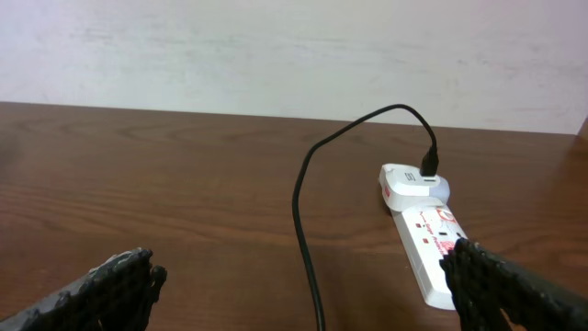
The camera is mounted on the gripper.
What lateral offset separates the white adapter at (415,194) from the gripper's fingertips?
right 14 centimetres
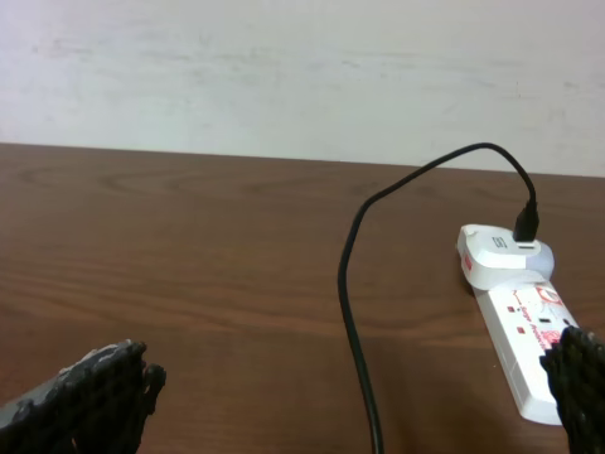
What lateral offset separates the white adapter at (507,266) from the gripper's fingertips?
right 14 centimetres
